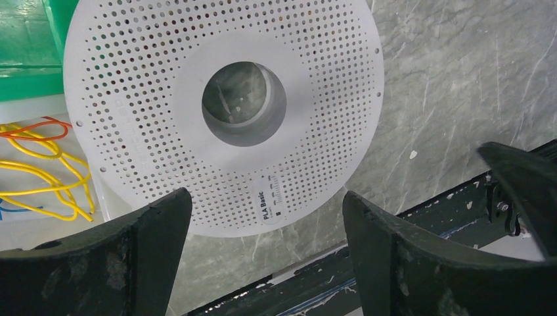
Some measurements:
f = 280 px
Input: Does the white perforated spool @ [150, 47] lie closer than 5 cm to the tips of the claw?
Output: No.
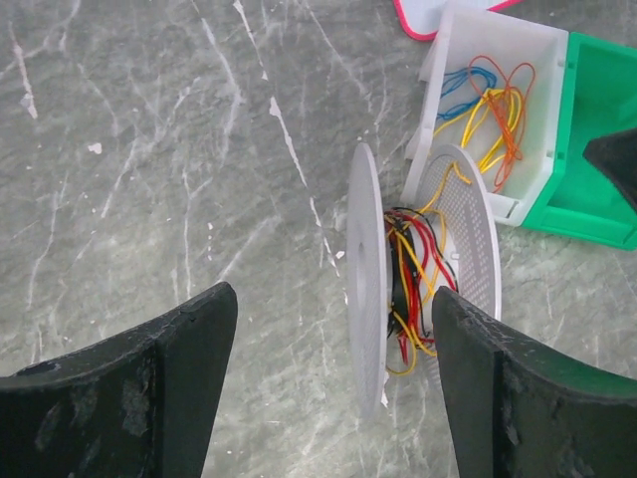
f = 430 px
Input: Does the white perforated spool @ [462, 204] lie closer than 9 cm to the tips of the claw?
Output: No.
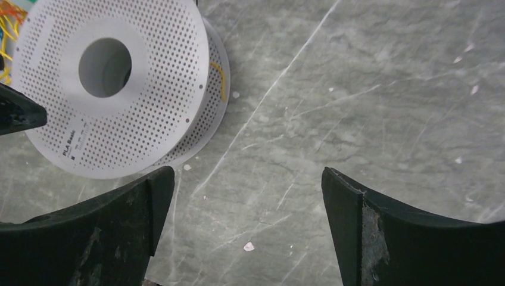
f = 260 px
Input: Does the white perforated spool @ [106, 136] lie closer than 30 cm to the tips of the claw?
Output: Yes.
